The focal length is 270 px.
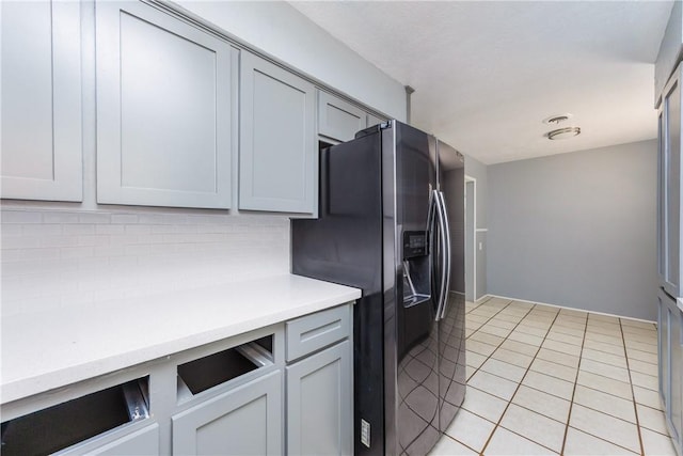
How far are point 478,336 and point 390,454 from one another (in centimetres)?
243

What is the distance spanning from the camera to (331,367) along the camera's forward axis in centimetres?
130

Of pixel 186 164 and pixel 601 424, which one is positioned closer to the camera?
pixel 186 164

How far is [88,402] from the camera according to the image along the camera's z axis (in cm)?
92

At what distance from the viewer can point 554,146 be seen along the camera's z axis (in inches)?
157

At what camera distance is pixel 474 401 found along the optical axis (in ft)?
6.75

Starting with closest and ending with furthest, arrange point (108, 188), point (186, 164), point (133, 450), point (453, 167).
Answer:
point (133, 450)
point (108, 188)
point (186, 164)
point (453, 167)

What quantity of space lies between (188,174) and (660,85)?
289 centimetres

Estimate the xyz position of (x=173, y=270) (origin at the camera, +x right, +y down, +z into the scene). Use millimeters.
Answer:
(-862, 219, 1407)

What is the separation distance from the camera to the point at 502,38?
5.78 feet

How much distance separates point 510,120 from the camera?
302 cm

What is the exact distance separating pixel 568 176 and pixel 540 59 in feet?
10.3

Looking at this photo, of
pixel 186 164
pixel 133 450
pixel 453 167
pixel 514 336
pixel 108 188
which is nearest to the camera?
pixel 133 450

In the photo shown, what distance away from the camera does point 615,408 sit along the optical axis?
1961 mm

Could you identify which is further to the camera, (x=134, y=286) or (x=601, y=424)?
(x=601, y=424)

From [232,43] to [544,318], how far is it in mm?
4753

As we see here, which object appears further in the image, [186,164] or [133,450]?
[186,164]

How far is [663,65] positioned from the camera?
5.59ft

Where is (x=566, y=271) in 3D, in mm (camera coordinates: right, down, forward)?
(3515, 685, 4293)

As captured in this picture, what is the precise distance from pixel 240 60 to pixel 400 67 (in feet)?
4.37

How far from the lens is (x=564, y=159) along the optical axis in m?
4.30

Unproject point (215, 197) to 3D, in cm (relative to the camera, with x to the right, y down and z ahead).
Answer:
(-56, -14, 121)

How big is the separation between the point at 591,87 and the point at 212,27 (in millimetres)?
2909
